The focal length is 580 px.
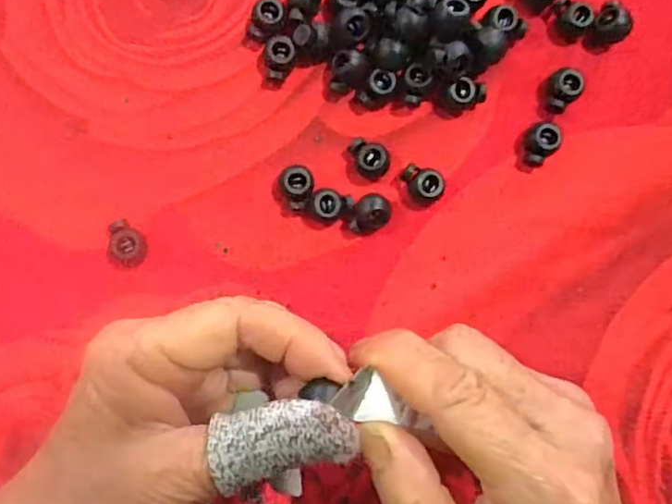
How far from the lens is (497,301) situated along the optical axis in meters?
0.263

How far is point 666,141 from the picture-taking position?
0.913 ft

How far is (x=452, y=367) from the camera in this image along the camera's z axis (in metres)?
0.179

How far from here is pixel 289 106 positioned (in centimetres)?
25.8

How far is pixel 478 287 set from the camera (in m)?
0.261

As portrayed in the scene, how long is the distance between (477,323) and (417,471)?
9.6 centimetres

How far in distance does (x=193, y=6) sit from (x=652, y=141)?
21.7cm

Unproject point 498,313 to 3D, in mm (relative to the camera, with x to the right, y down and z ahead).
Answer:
(72, 28, 263)

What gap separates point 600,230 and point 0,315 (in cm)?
26.6

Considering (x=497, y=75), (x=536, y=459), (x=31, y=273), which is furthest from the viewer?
(x=497, y=75)

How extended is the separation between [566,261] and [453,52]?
0.106m

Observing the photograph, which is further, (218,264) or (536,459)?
(218,264)

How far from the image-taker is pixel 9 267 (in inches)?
9.28

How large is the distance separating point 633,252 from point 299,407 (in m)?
0.182

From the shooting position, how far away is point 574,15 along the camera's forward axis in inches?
10.40

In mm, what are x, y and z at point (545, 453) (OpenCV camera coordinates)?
(58, 57, 166)

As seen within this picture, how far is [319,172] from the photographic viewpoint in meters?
0.259

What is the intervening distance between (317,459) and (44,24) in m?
0.210

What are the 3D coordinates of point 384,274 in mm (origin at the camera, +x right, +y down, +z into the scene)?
(21, 10, 257)

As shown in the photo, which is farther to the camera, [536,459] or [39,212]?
[39,212]

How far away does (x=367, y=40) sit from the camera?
0.248 meters

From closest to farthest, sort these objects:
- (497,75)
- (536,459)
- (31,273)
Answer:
1. (536,459)
2. (31,273)
3. (497,75)

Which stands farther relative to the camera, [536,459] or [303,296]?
[303,296]
